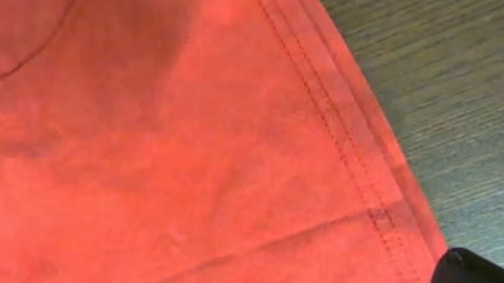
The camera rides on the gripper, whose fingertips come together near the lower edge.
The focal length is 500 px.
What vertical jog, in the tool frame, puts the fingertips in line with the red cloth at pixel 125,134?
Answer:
down by 3.7 cm
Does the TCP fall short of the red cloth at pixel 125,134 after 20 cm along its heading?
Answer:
no
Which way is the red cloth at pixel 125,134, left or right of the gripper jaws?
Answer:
left
